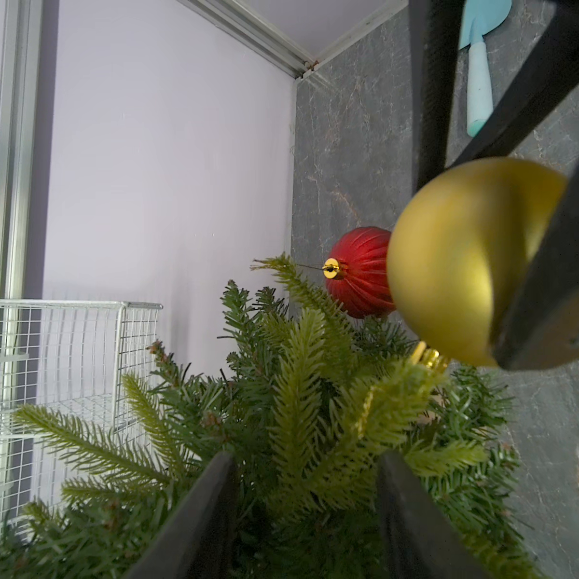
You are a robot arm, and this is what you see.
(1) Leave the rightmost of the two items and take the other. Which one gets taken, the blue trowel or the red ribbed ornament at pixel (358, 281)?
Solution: The red ribbed ornament.
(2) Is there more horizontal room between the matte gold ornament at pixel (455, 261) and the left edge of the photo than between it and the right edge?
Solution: Yes.
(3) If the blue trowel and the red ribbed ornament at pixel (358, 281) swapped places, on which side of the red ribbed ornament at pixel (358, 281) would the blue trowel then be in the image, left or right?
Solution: Left.
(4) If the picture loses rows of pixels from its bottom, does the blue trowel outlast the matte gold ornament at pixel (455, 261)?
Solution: Yes.
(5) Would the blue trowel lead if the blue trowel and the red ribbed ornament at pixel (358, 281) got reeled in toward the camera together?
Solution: No.
